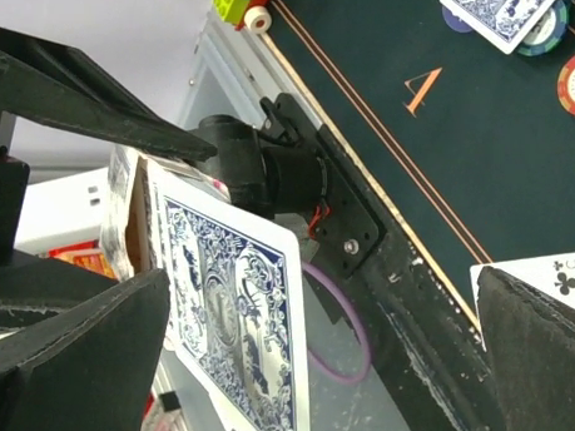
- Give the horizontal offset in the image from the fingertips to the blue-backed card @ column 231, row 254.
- 2.1 cm left
